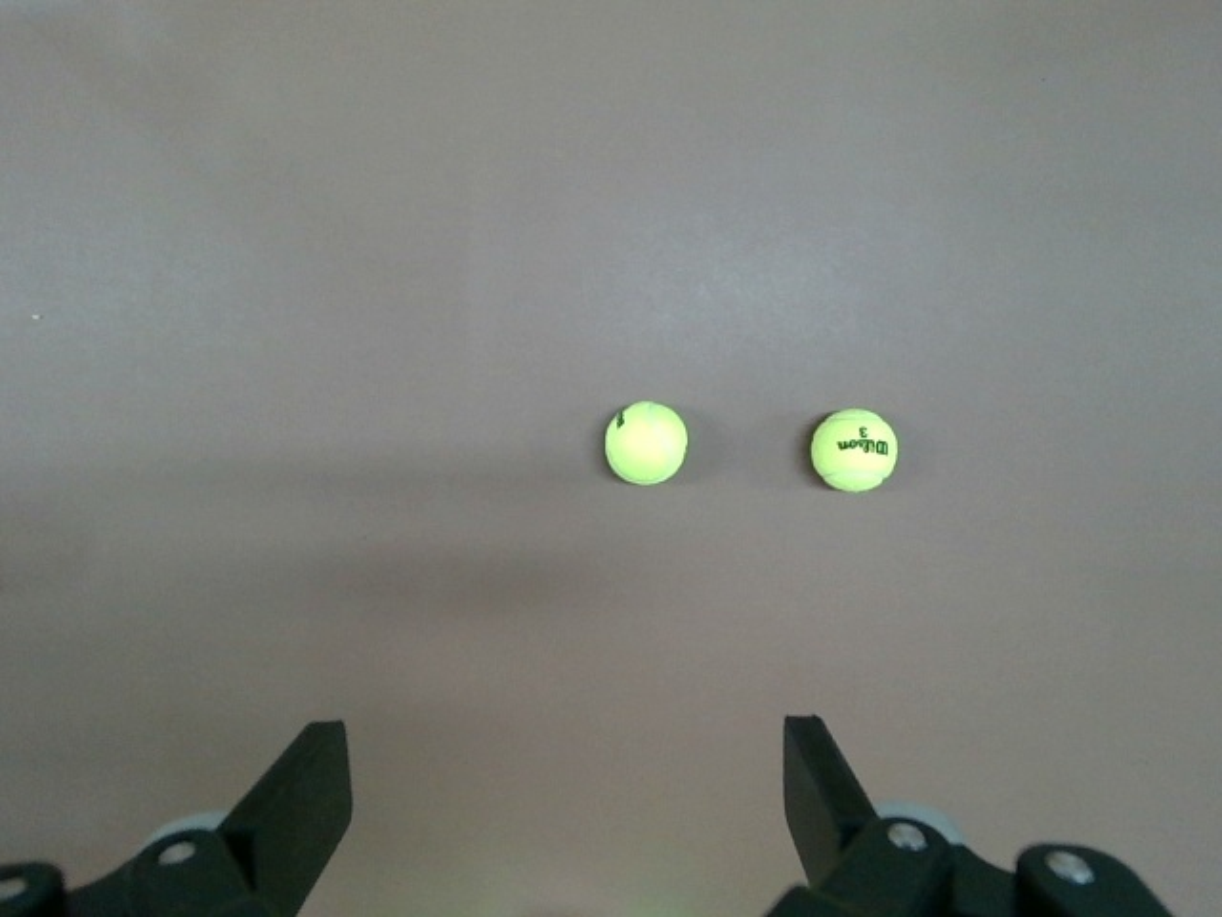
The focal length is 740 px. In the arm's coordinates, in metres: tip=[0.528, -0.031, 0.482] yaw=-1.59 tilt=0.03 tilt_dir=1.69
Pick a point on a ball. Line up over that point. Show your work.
Ball: pixel (646, 434)
Going straight down, the gripper lands at: (610, 469)
Gap right in the image ≈ 0.028 m
Gap up in the image ≈ 0.031 m
Image right, in the arm's axes = (cos(yaw), sin(yaw)) = (cos(-1.59), sin(-1.59)) = (-0.019, -1.000)
Image up, in the arm's axes = (-sin(yaw), cos(yaw)) = (1.000, -0.019)
Move = gap right × image right + gap up × image up = 0.028 × (-0.019, -1.000) + 0.031 × (1.000, -0.019) = (0.030, -0.029) m
Target = tip + move = (0.528, -0.031) + (0.030, -0.029) = (0.558, -0.060) m
Distance to move = √(0.030² + (-0.029)²) = 0.042 m
Lined up already (within 0.02 m)? 0.042 ≥ 0.02, so no
